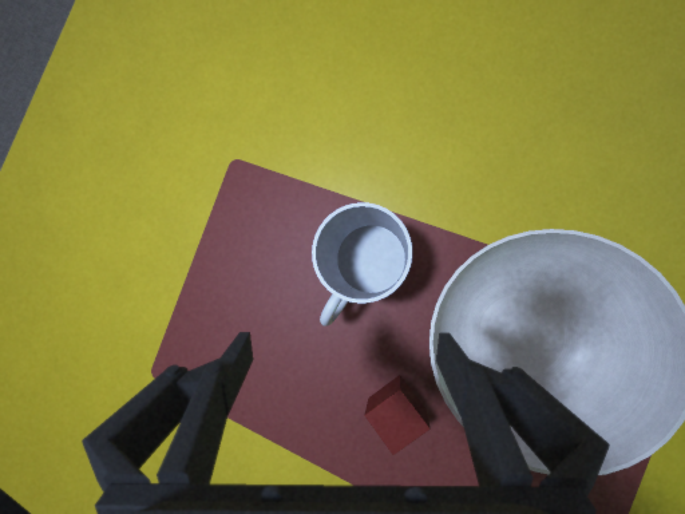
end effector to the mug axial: 20 centimeters.
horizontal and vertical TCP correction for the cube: 5 centimeters to the right / 15 centimeters down.
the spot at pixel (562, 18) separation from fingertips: 42 centimeters.
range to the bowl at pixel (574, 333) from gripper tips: 28 centimeters.
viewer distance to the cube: 29 centimeters.
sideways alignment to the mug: 2 centimeters to the right.
